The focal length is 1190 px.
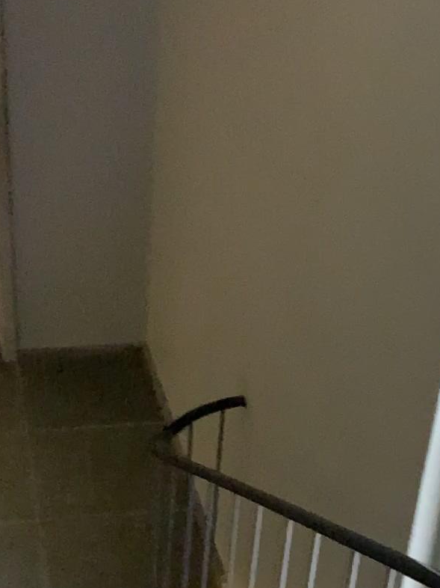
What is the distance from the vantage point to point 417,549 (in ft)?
8.55

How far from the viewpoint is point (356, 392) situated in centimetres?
310

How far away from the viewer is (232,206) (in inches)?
167

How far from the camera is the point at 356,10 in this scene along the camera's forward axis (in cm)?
296

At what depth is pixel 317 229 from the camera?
335 centimetres

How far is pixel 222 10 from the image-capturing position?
4.28m

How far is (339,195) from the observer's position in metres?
3.15

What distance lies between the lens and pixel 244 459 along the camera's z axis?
4168 mm

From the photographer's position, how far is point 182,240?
16.5 feet
